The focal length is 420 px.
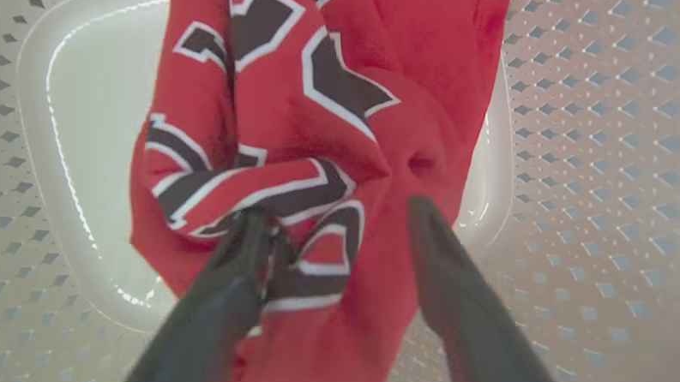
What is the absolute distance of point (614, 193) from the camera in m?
0.199

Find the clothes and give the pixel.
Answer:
[333, 102]

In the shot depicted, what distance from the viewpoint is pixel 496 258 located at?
0.250m

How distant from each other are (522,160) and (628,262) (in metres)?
0.085

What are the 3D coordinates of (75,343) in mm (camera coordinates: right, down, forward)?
(-119, 69, 189)

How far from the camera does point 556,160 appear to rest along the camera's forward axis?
233 millimetres

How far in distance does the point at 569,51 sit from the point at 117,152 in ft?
0.802

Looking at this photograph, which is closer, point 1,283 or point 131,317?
point 1,283

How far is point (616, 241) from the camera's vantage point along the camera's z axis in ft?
0.642

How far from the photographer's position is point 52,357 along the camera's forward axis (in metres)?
0.176

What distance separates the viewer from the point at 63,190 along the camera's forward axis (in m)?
0.207

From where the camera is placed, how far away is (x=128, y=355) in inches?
8.18

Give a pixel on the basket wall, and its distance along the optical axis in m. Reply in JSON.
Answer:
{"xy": [616, 102], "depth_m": 0.191}

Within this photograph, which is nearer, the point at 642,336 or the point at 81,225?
the point at 642,336

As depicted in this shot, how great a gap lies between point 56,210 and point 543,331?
236 mm

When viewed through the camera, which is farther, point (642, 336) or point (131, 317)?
point (131, 317)

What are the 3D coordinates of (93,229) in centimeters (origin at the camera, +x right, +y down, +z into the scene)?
(-12.9, 2.0, 22.1)

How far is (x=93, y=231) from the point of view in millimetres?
221

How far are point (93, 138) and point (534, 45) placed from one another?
0.790 feet
